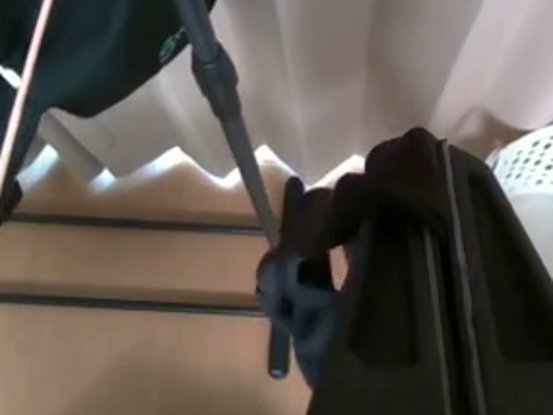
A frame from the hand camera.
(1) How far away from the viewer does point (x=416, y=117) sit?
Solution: 1.02 meters
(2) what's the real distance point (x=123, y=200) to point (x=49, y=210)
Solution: 0.15 meters
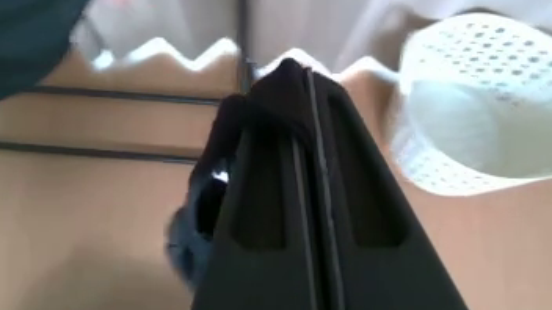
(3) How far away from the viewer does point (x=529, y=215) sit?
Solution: 1.36 meters
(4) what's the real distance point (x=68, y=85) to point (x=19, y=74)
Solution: 0.73 meters
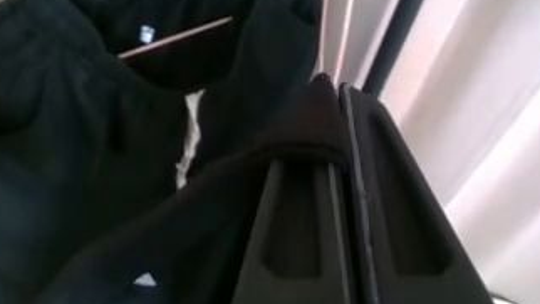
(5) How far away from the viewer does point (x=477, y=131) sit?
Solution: 0.82 meters
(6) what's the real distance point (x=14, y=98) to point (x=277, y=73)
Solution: 0.31 meters
